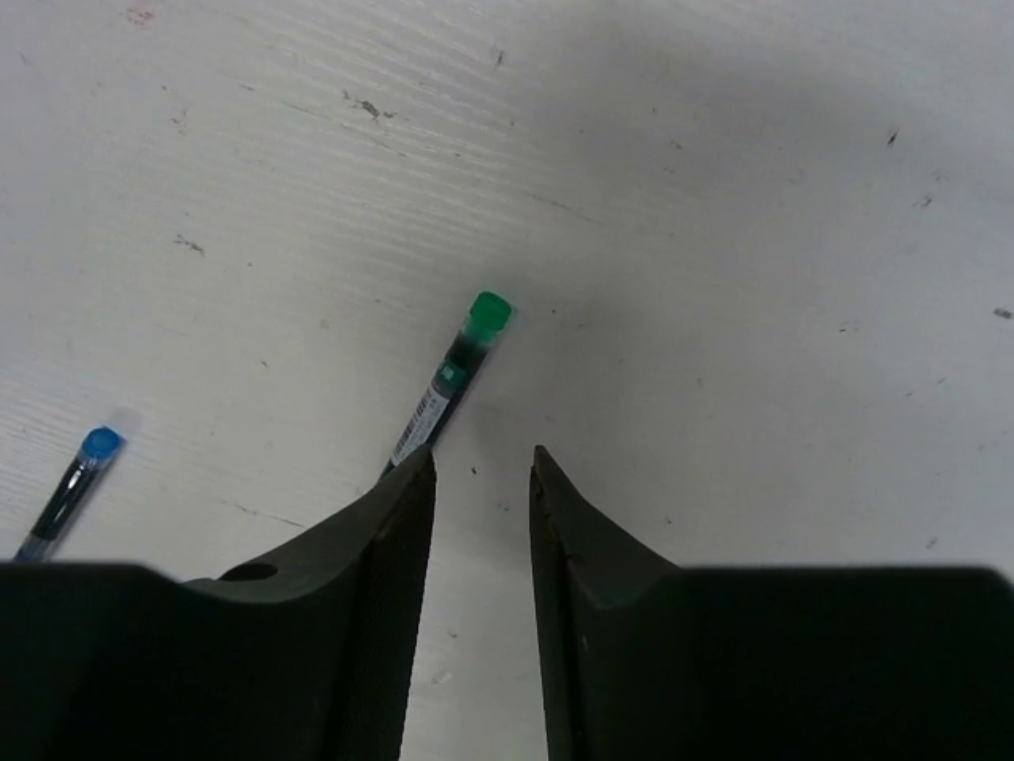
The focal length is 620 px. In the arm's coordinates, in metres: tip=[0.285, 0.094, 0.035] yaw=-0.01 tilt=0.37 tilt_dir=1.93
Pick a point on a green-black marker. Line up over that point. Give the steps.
Green-black marker: pixel (487, 321)
Where the gripper would land: (498, 400)
Offset right in the image ≈ -0.002 m
Offset up in the image ≈ 0.027 m
Image right, in the arm's axes = (cos(yaw), sin(yaw)) = (cos(-0.01), sin(-0.01)) = (1.000, -0.010)
Image up, in the arm's axes = (-sin(yaw), cos(yaw)) = (0.010, 1.000)
Move = offset right × image right + offset up × image up = -0.002 × (1.000, -0.010) + 0.027 × (0.010, 1.000) = (-0.002, 0.027) m
New position = tip + move = (0.285, 0.094) + (-0.002, 0.027) = (0.283, 0.121) m
Distance to move = √((-0.002)² + 0.027²) = 0.027 m
Lined up before the move (within 0.02 m)? 0.027 ≥ 0.02, so no
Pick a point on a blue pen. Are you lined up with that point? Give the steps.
Blue pen: pixel (103, 443)
Where the gripper would land: (498, 400)
Offset right in the image ≈ -0.128 m
Offset up in the image ≈ -0.026 m
Image right, in the arm's axes = (cos(yaw), sin(yaw)) = (cos(-0.01), sin(-0.01)) = (1.000, -0.010)
Image up, in the arm's axes = (-sin(yaw), cos(yaw)) = (0.010, 1.000)
Move = offset right × image right + offset up × image up = -0.128 × (1.000, -0.010) + (-0.026) × (0.010, 1.000) = (-0.128, -0.025) m
New position = tip + move = (0.285, 0.094) + (-0.128, -0.025) = (0.157, 0.069) m
Distance to move = √((-0.128)² + (-0.025)²) = 0.130 m
Lined up (within 0.02 m)? 0.130 ≥ 0.02, so no
